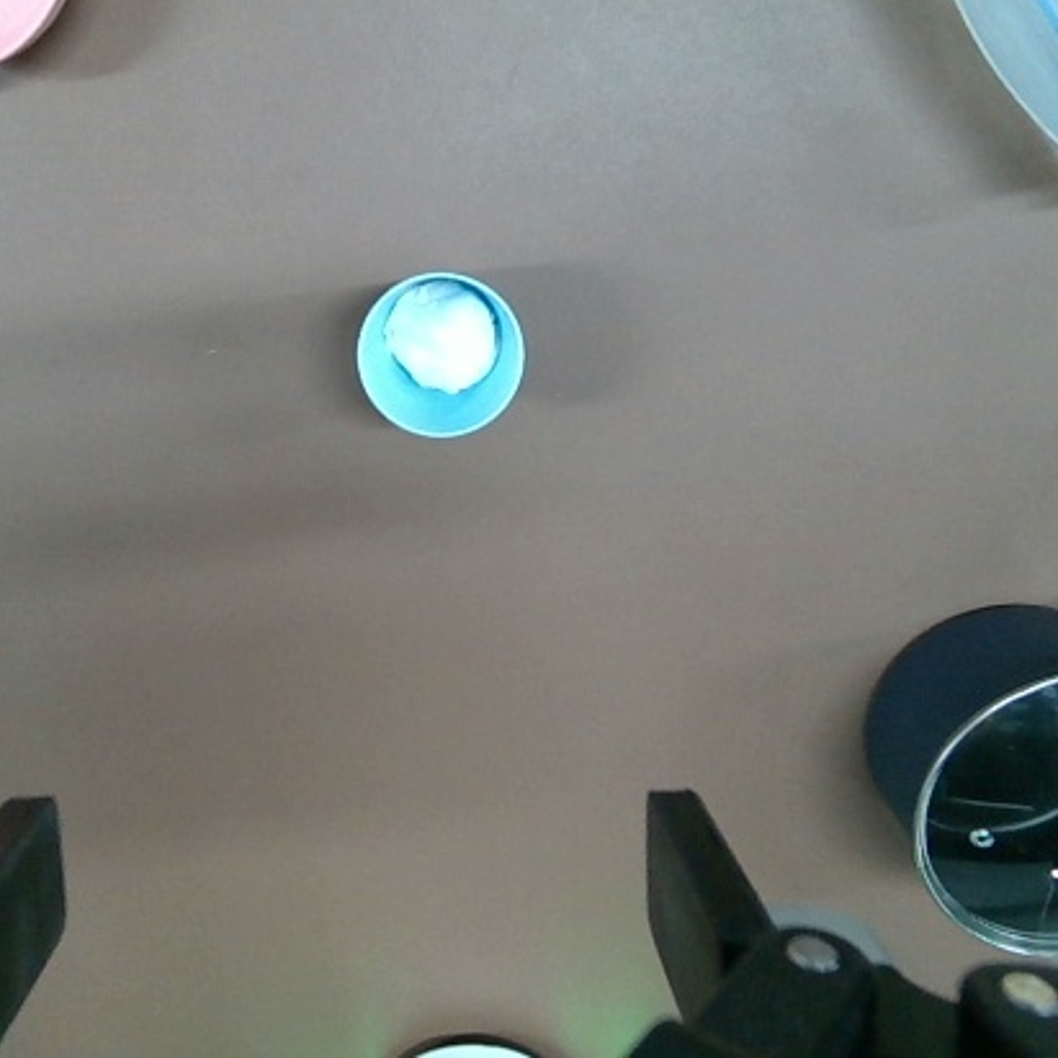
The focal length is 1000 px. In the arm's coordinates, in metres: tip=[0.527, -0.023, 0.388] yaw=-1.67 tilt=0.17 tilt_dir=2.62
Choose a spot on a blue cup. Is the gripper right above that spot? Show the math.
Blue cup: pixel (431, 413)
Spot straight below the gripper: (443, 369)
Error right in the image ≈ -0.007 m
Error up in the image ≈ -0.022 m
Image right, in the arm's axes = (cos(yaw), sin(yaw)) = (cos(-1.67), sin(-1.67)) = (-0.099, -0.995)
Image up, in the arm's axes = (-sin(yaw), cos(yaw)) = (0.995, -0.099)
Move = error right * image right + error up * image up = -0.007 * (-0.099, -0.995) + (-0.022) * (0.995, -0.099) = (-0.021, 0.009) m
Goal = tip + move = (0.527, -0.023) + (-0.021, 0.009) = (0.506, -0.014) m
Length of the move = sqrt((-0.021)^2 + 0.009^2) = 0.023 m
Lined up (within 0.02 m)? 0.023 >= 0.02, so no
